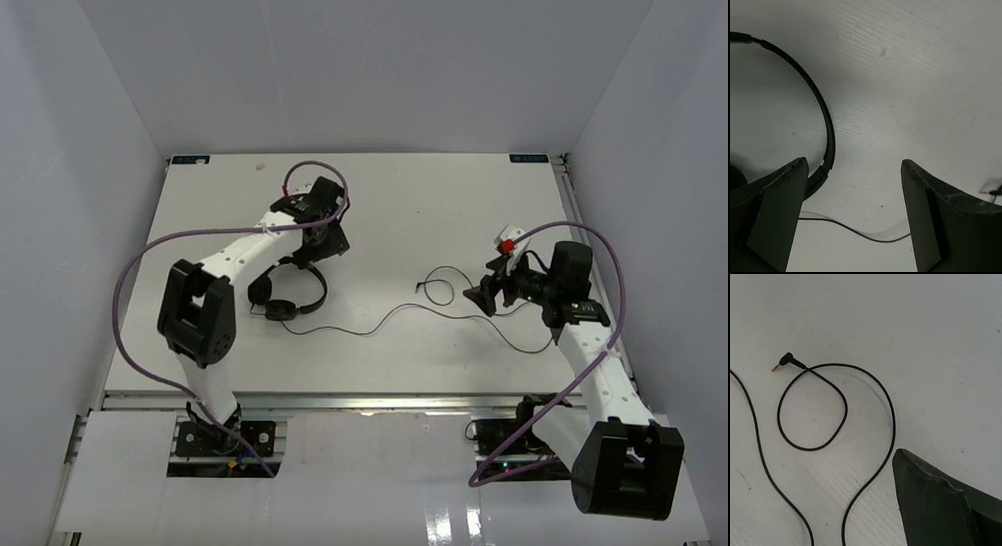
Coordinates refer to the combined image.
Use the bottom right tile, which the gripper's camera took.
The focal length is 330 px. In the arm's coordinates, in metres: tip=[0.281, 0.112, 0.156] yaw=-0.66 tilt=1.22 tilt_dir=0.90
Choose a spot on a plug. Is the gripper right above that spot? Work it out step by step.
Plug: at (788, 360)
Going straight down, the gripper lands at: (804, 492)
Offset right in the picture ≈ -0.017 m
Offset up in the picture ≈ 0.117 m
Picture right, in the arm's axes = (cos(yaw), sin(yaw)) = (cos(-0.66), sin(-0.66)) = (0.790, -0.613)
Picture up, in the arm's axes = (-sin(yaw), cos(yaw)) = (0.613, 0.790)
Move = offset right × picture right + offset up × picture up = -0.017 × (0.790, -0.613) + 0.117 × (0.613, 0.790) = (0.058, 0.103) m
Target = tip + move = (0.281, 0.112) + (0.058, 0.103) = (0.339, 0.215) m
Distance to move = √(0.058² + 0.103²) = 0.118 m
Lined up (within 0.02 m)? 0.118 ≥ 0.02, so no
